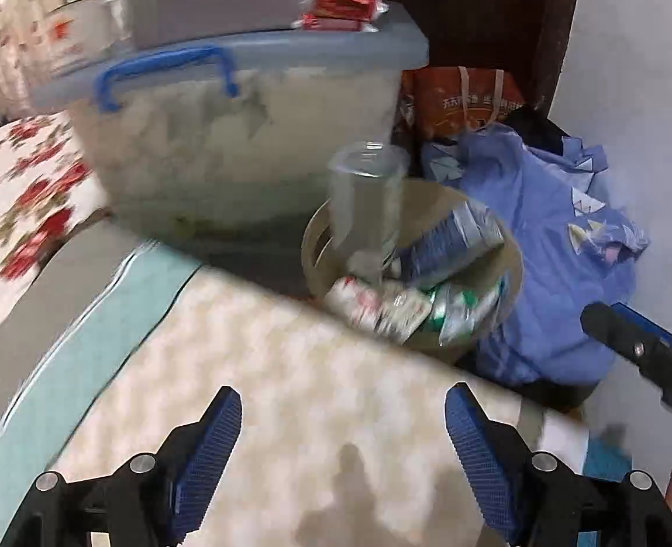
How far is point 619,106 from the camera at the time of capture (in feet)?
1.859

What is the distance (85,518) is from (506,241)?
1.265ft

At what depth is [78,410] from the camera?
0.681ft

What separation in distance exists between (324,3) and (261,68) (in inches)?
3.28

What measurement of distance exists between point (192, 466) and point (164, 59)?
1.052ft

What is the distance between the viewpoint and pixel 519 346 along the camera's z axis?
461mm

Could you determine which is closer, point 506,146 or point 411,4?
point 506,146

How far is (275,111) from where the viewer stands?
0.321 meters

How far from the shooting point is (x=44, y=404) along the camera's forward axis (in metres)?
0.208

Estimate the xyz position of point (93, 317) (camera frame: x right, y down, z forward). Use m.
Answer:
(-0.222, 0.035, 0.272)

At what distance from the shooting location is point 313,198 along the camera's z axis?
40.5 centimetres

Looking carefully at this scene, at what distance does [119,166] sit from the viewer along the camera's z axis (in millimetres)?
381

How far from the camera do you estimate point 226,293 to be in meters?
0.283

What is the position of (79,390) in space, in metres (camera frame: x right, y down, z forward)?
(-0.204, 0.087, 0.219)

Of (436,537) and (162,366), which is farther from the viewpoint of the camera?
(162,366)

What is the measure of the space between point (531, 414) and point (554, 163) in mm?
657

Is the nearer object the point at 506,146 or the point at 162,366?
the point at 162,366

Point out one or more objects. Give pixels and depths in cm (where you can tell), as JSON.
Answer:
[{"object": "cream quilted bedspread", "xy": [296, 409], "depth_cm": 21.4}, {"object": "blue-and-white carton", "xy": [451, 248], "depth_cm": 36.0}, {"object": "round beige bin", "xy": [507, 268], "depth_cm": 33.3}, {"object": "clear plastic cup", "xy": [366, 204]}, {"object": "translucent storage box", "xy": [238, 145], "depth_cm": 35.1}, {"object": "orange bag", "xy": [466, 104], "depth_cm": 91.0}]
